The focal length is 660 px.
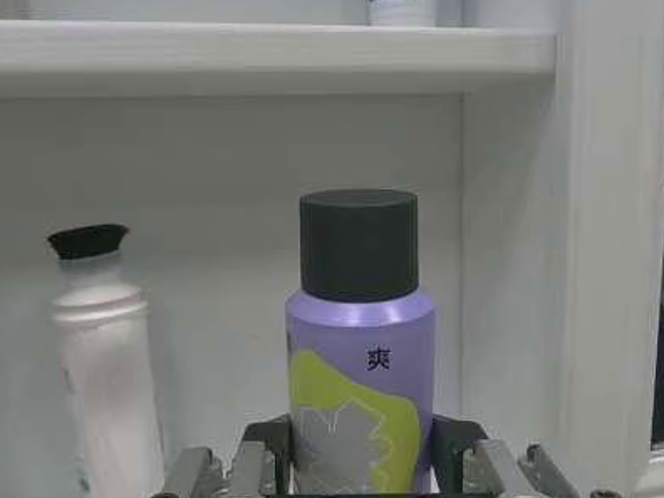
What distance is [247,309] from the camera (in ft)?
1.154

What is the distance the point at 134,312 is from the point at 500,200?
183 millimetres

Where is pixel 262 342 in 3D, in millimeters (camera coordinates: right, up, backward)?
(-38, -51, -356)

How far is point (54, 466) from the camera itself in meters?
0.333

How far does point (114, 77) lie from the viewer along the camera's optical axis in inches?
9.93

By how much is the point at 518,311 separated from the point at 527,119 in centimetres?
8.9

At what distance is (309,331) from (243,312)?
0.186 metres

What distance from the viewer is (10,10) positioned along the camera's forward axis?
26.6 cm

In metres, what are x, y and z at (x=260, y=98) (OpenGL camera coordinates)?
(-0.036, 0.076, -0.337)

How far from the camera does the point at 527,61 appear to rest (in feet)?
0.903

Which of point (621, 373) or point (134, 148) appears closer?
point (621, 373)

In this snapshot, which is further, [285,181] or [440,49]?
[285,181]

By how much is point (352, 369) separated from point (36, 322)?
0.712 ft

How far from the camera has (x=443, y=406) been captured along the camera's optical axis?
388 mm

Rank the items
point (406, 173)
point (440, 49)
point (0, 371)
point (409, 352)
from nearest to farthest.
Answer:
1. point (409, 352)
2. point (440, 49)
3. point (0, 371)
4. point (406, 173)

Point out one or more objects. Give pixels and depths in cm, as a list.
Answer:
- white bottle (109, 394): 27.0 cm

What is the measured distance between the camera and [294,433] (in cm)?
18.5

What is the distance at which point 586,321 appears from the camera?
27.4 cm
